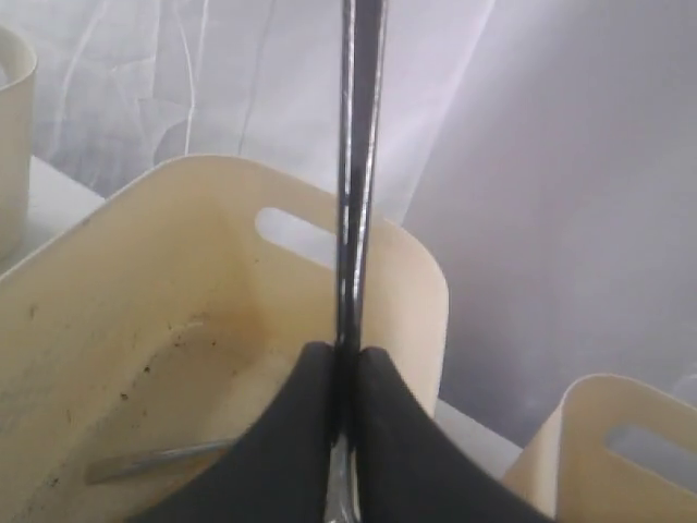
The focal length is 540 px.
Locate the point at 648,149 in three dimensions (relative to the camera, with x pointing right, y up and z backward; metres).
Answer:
(0.198, 0.059, -0.356)

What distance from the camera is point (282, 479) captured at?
0.07 meters

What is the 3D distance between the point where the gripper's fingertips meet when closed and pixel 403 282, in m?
0.20

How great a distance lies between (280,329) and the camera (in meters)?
0.40

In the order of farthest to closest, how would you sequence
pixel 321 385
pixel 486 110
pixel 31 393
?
pixel 486 110 → pixel 31 393 → pixel 321 385

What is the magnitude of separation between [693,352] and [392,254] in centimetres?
27.2

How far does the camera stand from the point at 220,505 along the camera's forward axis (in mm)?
60

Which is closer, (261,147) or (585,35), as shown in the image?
(585,35)

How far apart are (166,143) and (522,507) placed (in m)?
0.52

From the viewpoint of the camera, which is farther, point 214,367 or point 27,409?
point 214,367

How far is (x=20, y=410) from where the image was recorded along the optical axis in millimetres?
264

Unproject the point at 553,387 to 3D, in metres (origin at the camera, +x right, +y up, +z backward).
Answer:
(0.184, -0.132, -0.483)

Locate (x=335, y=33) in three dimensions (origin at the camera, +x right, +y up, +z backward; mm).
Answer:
(-8, 151, -396)

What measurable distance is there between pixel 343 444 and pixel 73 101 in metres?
0.55

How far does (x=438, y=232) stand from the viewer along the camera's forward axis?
1.468ft

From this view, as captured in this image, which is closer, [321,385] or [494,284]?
[321,385]

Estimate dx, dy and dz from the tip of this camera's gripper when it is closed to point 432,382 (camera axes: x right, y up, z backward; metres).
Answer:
(0.038, -0.031, -0.115)

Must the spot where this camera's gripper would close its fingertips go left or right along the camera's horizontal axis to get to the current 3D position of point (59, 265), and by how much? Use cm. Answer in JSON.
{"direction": "left", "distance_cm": 12.9}

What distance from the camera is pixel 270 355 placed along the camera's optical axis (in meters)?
0.40

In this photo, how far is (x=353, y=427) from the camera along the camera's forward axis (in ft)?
0.35

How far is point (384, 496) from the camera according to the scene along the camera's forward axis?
0.07 m

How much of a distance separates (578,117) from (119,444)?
1.179 ft

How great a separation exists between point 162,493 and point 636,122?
1.222 ft

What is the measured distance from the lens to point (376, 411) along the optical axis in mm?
88

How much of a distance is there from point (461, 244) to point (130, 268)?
0.851ft

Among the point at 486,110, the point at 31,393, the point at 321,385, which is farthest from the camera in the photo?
the point at 486,110

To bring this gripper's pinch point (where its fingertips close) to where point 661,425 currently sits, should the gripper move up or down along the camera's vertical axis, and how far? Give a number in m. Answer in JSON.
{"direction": "down", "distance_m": 0.064}
